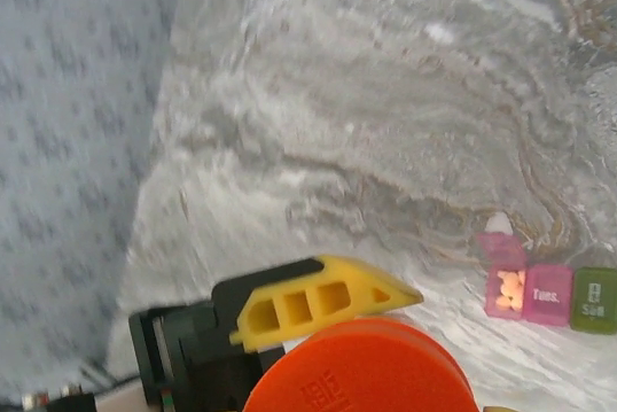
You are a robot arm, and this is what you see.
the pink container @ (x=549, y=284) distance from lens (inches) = 11.7
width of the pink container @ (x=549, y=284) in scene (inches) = 1.1
